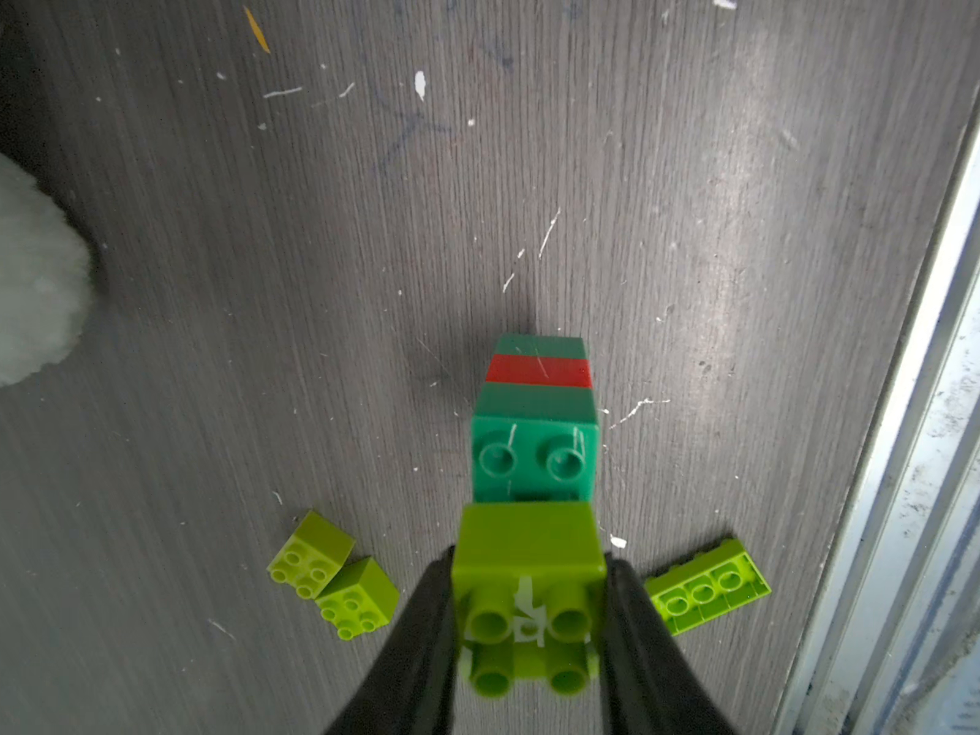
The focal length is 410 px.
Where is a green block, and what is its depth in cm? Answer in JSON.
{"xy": [308, 562], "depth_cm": 22.5}
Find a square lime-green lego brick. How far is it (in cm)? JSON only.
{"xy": [357, 601], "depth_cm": 22.8}
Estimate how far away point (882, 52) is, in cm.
15.1
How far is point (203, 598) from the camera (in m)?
0.267
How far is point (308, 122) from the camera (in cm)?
16.8
